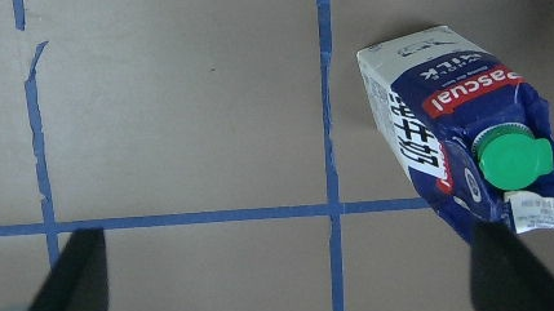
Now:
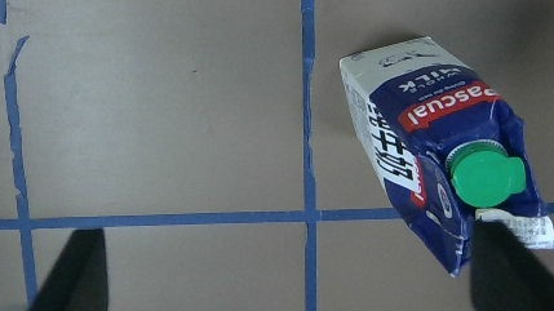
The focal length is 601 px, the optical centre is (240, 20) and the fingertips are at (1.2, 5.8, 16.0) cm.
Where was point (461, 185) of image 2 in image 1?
[489, 168]
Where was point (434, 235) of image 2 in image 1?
[463, 220]
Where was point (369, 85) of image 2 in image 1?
[390, 75]
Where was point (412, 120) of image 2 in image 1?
[437, 106]
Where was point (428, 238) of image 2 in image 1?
[457, 223]
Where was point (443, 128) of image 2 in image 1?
[468, 113]
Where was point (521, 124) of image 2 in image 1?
[546, 106]
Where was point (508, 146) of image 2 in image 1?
[534, 128]
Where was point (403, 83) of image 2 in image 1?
[424, 71]
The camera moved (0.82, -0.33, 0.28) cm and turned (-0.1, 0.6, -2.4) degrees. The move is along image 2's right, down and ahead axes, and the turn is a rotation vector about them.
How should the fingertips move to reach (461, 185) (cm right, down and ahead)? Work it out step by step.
Same point in image 1: (489, 168)
Lens distortion: small
Corrected for the turn = (489, 168) rotated by (0.1, -0.6, 2.4) degrees = (475, 176)
Parallax in x = 475 - 461 = 14 px
Pixels from centre = 475 - 240 = 235 px
Depth = (focal length * move right - pixels from centre * move ahead) / parallax = (601 * 0.82 - 235 * 0.28) / 14 = (492.82 - 65.8) / 14 = 427.02 / 14 = 30.5 cm
Right of the camera = (x - centre x) * depth / focal length = (461 - 240) * 30.5 / 601 = 11.2 cm
Down from the camera = (y - centre y) * depth / focal length = (185 - 20) * 30.5 / 601 = 8.4 cm
From the fingertips = (right, down, depth) - fingertips = (11.2, 8.4, 30.5) - (1.2, 5.8, 16.0) = (10.0, 2.6, 14.5) cm
Between the fingers? no
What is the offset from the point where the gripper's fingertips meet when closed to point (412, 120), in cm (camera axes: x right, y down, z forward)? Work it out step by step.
Same point in image 1: (437, 106)
Lens distortion: small
Corrected for the turn = (437, 106) rotated by (0.1, -0.6, 2.4) degrees = (426, 113)
Parallax in x = 426 - 412 = 14 px
Pixels from centre = 426 - 240 = 186 px
Depth = (focal length * move right - pixels from centre * move ahead) / parallax = (601 * 0.82 - 186 * 0.28) / 14 = (492.82 - 52.08) / 14 = 440.74 / 14 = 31.5 cm
Right of the camera = (x - centre x) * depth / focal length = (412 - 240) * 31.5 / 601 = 9.0 cm
Down from the camera = (y - centre y) * depth / focal length = (120 - 20) * 31.5 / 601 = 5.2 cm
From the fingertips = (right, down, depth) - fingertips = (9.0, 5.2, 31.5) - (1.2, 5.8, 16.0) = (7.8, -0.6, 15.5) cm
Between the fingers? no
